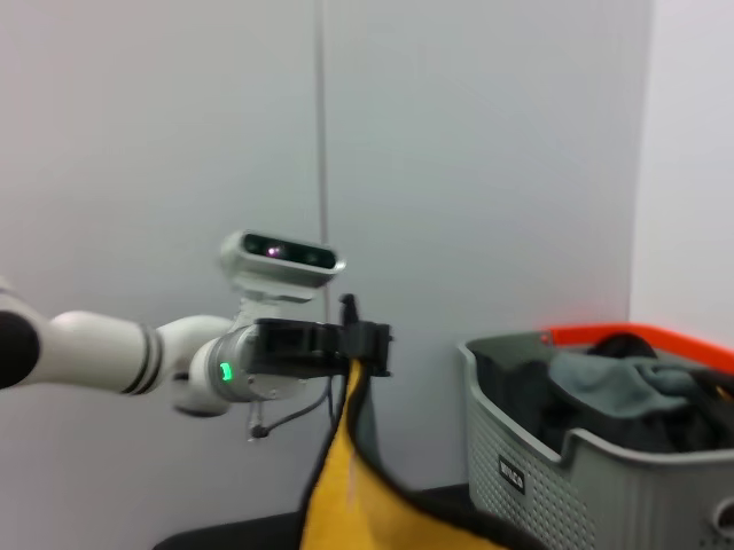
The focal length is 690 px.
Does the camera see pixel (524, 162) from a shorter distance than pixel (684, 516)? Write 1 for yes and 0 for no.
0

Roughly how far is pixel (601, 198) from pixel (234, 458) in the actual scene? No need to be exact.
55 centimeters

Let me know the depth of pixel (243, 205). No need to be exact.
75 centimeters

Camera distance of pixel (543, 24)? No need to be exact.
80 centimeters

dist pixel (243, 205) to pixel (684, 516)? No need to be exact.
51 centimeters

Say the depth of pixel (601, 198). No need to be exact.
88 centimeters

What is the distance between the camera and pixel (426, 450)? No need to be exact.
87 centimeters

